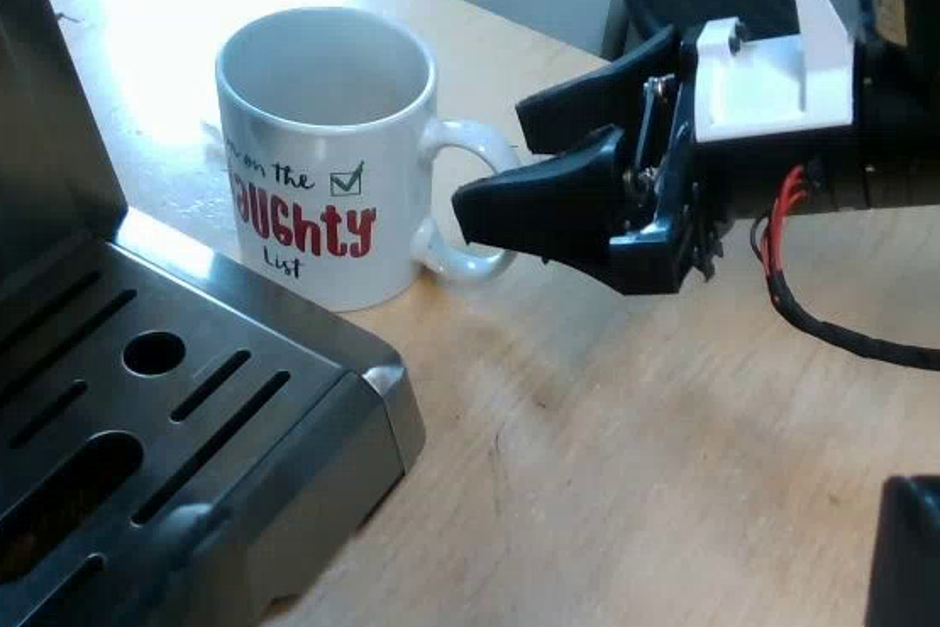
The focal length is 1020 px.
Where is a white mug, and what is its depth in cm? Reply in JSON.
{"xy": [324, 161], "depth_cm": 36.4}
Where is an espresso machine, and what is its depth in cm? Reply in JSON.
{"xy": [148, 416], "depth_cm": 31.1}
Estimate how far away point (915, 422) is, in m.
0.424
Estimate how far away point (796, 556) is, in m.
0.374
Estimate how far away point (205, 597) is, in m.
0.103
